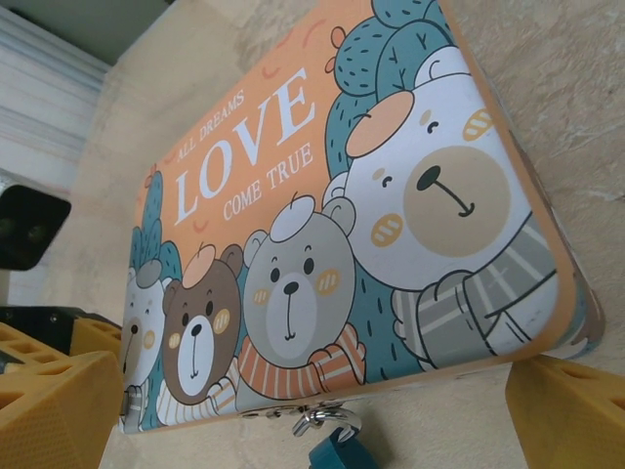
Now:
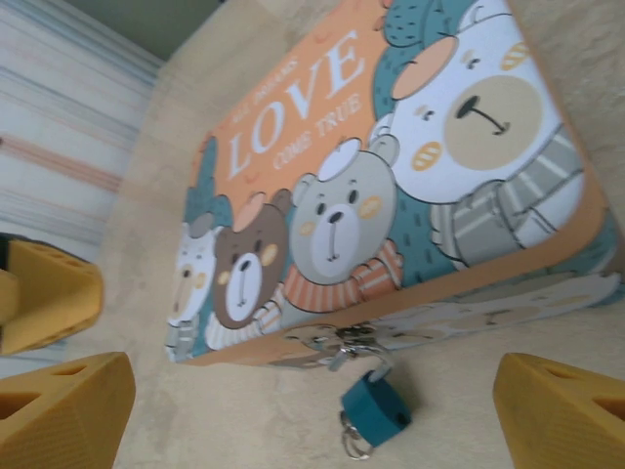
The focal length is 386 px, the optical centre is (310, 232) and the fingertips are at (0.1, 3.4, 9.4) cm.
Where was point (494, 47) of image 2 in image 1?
[454, 111]
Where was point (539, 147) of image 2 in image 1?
[508, 237]
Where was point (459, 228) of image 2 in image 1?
[425, 322]
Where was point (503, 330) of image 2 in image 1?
[473, 381]
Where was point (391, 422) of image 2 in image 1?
out of view
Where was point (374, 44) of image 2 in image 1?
[325, 88]
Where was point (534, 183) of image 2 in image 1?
[505, 280]
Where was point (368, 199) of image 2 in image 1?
[325, 272]
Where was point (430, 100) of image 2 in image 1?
[387, 163]
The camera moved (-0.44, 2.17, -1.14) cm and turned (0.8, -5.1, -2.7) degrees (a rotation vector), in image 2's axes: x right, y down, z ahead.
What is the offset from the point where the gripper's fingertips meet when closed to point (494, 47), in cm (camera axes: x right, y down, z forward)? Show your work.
Same point in image 1: (454, 111)
Lens distortion: small
Corrected for the turn = (454, 111) rotated by (-0.8, 5.1, 2.7) degrees = (500, 120)
Parallax in y = 120 - 47 = 73 px
Pixels from centre = 120 - 232 = -112 px
Depth = (focal length × move down - pixels from centre × move ahead) / parallax = (386 × 2.17 - (-112) × (-1.14)) / 73 = (837.62 - 127.68) / 73 = 709.94 / 73 = 9.7 cm
Right of the camera = (x - centre x) × depth / focal length = (494 - 310) × 9.7 / 386 = 4.6 cm
Down from the camera = (y - centre y) × depth / focal length = (47 - 232) × 9.7 / 386 = -4.6 cm
Offset = (right, down, depth) - fingertips = (4.6, -4.6, 9.7) - (0.1, 3.4, 9.4) = (4.5, -8.0, 0.3) cm
If I closed now, would that point be between the fingertips? no
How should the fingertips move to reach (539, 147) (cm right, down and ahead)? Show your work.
Same point in image 1: (508, 237)
Lens distortion: small
Corrected for the turn = (508, 237) rotated by (-0.8, 5.1, 2.7) degrees = (553, 253)
Parallax in y = 253 - 147 = 106 px
Pixels from centre = 253 - 232 = 21 px
Depth = (focal length × move down - pixels from centre × move ahead) / parallax = (386 × 2.17 - 21 × (-1.14)) / 106 = (837.62 - (-23.94)) / 106 = 861.56 / 106 = 8.1 cm
Right of the camera = (x - centre x) × depth / focal length = (539 - 310) × 8.1 / 386 = 4.8 cm
Down from the camera = (y - centre y) × depth / focal length = (147 - 232) × 8.1 / 386 = -1.8 cm
Offset = (right, down, depth) - fingertips = (4.8, -1.8, 8.1) - (0.1, 3.4, 9.4) = (4.7, -5.2, -1.3) cm
If I closed now, would that point be between the fingertips? no
